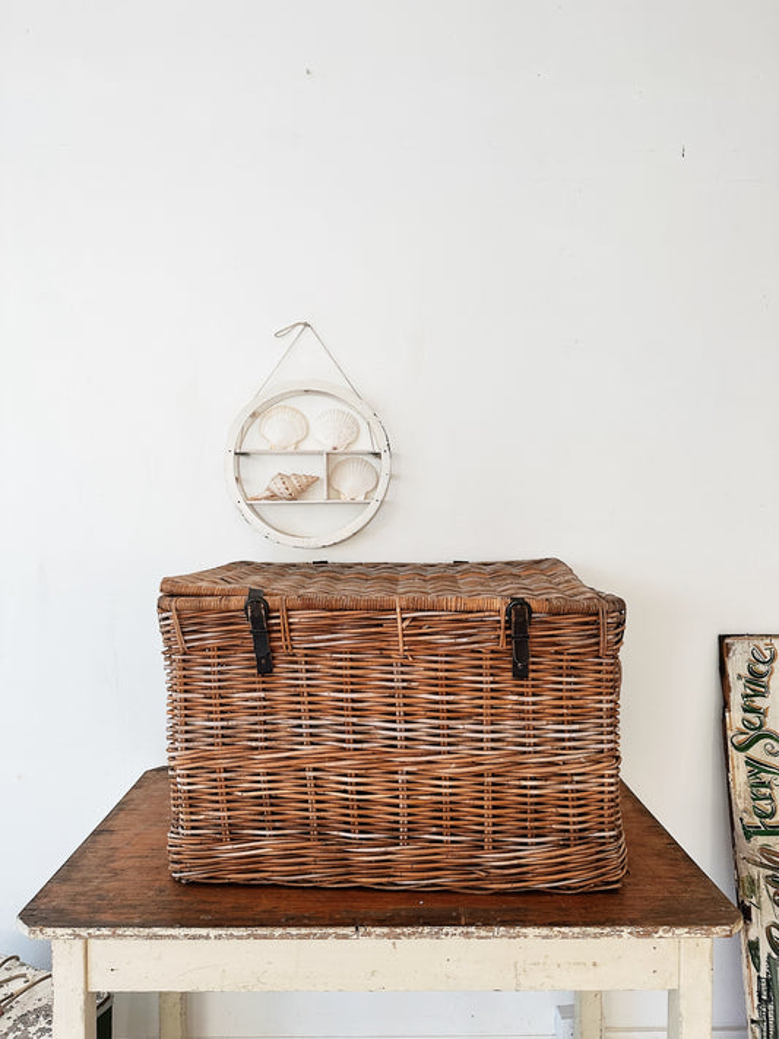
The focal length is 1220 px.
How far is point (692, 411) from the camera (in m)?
2.530
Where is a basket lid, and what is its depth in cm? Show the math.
Pixel: (401, 585)
Edges: (164, 580), (620, 602)
Apparent size = √((620 − 164)² + (602 − 580)²) = 457 px
Real size ≈ 73.4 cm
Distance from the camera = focal length × real size ÷ apparent size = 1220 × 73.4 ÷ 457 = 195.9 cm
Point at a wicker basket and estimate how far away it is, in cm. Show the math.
Pixel: (392, 727)
Edges: (168, 713), (616, 740)
Apparent size = √((616 − 168)² + (740 − 713)²) = 449 px
Real size ≈ 66.9 cm
Distance from the camera = focal length × real size ÷ apparent size = 1220 × 66.9 ÷ 449 = 181.8 cm
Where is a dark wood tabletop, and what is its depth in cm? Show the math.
Pixel: (177, 909)
Edges: (48, 886), (738, 915)
Apparent size = √((738 − 48)² + (915 − 886)²) = 691 px
Real size ≈ 103.7 cm
Distance from the camera = focal length × real size ÷ apparent size = 1220 × 103.7 ÷ 691 = 183.1 cm
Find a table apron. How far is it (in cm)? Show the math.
Pixel: (388, 963)
Edges: (89, 968), (708, 959)
Apparent size = √((708 − 89)² + (968 − 959)²) = 619 px
Real size ≈ 91.3 cm
Distance from the camera = focal length × real size ÷ apparent size = 1220 × 91.3 ÷ 619 = 179.9 cm
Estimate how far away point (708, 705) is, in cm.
254.5
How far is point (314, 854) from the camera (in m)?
1.849
